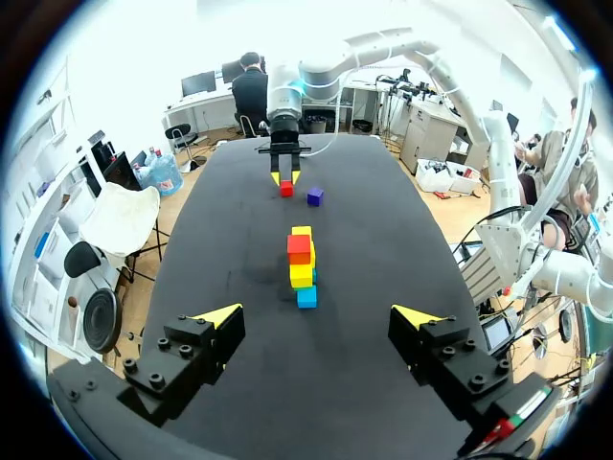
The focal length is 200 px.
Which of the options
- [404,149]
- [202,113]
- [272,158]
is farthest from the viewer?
[202,113]

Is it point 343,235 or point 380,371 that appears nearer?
point 380,371

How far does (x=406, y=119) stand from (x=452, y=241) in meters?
1.790

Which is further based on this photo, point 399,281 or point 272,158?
point 272,158

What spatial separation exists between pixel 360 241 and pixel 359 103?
2.909 meters

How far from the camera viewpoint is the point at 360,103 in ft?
8.186

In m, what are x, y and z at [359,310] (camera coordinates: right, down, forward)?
(0.076, 0.131, 0.328)

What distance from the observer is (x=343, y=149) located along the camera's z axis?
694mm

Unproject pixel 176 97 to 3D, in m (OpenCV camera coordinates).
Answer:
(-2.099, -2.070, 1.953)

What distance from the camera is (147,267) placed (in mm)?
1149

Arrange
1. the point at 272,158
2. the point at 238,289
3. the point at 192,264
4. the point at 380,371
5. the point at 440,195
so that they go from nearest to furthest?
the point at 380,371 → the point at 238,289 → the point at 192,264 → the point at 272,158 → the point at 440,195

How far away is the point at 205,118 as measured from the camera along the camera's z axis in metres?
2.603

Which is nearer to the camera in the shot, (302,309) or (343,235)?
(302,309)

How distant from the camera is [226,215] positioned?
46.4 cm

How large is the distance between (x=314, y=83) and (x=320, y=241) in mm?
395

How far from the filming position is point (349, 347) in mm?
285

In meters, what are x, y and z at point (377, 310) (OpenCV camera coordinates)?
(0.109, 0.133, 0.327)

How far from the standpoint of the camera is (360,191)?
536mm

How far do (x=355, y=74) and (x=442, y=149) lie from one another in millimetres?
1587

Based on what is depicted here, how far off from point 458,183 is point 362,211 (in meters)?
2.018

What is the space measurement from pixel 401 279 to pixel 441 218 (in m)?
1.576

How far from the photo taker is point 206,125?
8.879 ft

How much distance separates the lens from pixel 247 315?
31.3cm
